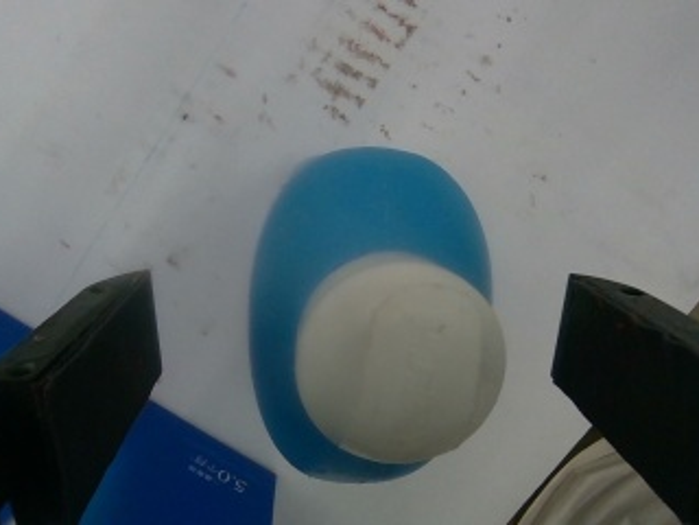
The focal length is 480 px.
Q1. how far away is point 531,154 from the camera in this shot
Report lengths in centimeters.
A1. The depth is 26.2 cm.

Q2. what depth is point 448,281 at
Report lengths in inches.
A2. Around 2.6 in.

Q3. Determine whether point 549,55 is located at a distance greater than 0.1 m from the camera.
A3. yes

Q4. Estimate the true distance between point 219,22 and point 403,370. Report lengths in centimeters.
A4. About 22.3 cm, straight-line.

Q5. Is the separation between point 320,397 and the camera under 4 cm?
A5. no

